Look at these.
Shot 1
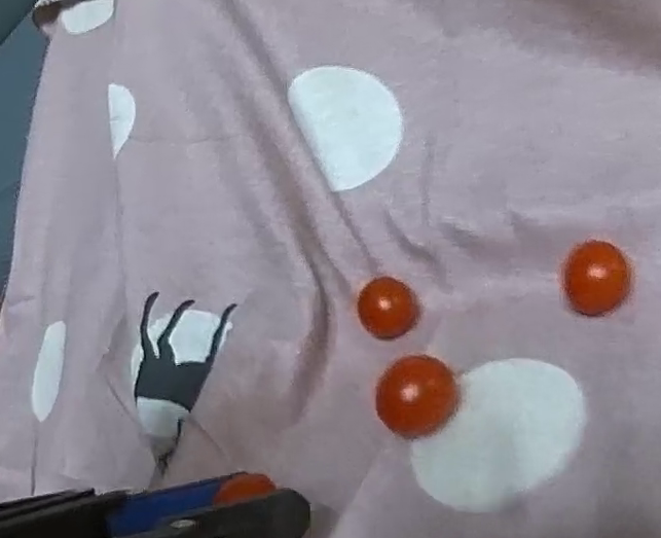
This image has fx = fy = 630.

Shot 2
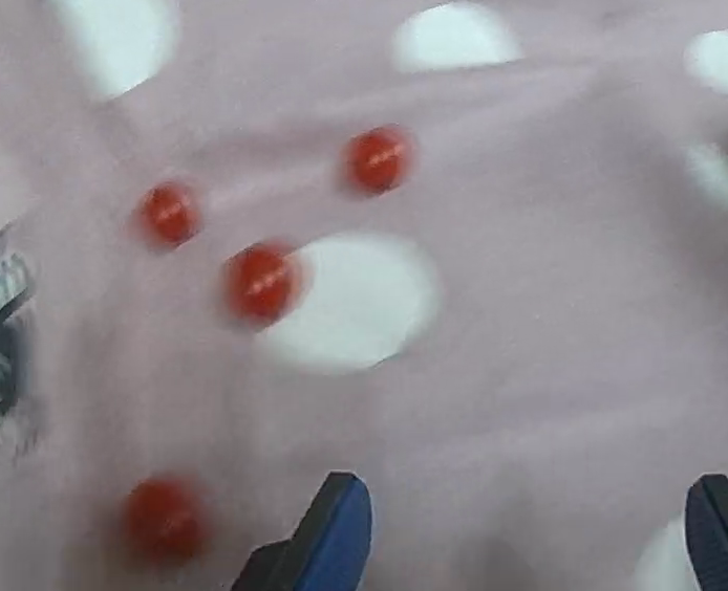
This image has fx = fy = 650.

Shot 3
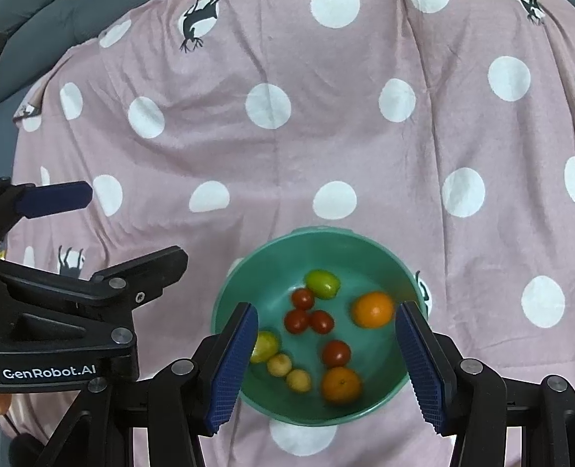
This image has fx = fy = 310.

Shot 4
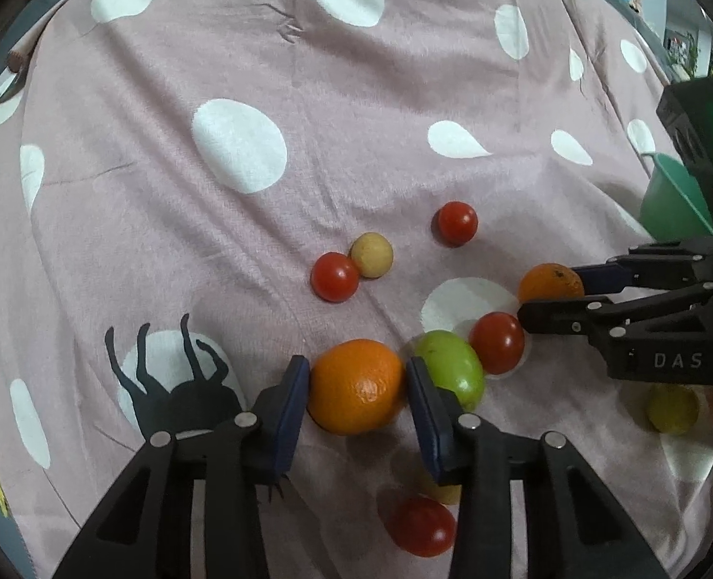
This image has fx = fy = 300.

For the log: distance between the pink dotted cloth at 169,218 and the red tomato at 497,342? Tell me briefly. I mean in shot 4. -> It's about 18.3cm.
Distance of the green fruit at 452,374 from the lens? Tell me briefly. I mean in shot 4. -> Roughly 11.7cm.
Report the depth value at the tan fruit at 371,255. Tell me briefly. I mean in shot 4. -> The tan fruit at 371,255 sits about 17.4cm away.
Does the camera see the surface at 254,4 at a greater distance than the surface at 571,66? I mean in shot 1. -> Yes
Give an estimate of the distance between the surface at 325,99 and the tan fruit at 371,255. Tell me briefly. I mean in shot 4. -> 13.2cm
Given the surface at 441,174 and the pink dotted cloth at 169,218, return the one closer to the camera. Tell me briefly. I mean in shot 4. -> The pink dotted cloth at 169,218, it seems.
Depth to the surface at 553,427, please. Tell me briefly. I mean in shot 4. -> The surface at 553,427 sits about 11.5cm away.
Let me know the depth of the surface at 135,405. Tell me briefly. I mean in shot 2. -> That's 23.2cm.
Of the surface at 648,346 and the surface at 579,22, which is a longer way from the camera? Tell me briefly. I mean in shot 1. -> The surface at 579,22 is farther.
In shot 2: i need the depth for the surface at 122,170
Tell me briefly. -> Close to 28.8cm.
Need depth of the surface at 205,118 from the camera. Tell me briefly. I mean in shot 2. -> Its depth is about 29.6cm.
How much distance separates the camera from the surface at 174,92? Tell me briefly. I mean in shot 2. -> That's 29.2cm.
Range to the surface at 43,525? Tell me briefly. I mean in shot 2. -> The camera is 19.9cm from the surface at 43,525.
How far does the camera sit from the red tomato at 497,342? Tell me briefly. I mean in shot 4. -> 12.7cm or so.
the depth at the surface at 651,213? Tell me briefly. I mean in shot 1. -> Roughly 23.5cm.
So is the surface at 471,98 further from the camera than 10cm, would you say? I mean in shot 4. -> Yes
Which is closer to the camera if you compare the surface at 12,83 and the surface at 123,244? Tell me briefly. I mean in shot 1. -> The surface at 123,244, it seems.
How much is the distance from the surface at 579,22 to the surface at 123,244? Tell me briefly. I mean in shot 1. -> Best guess: 27.1cm.
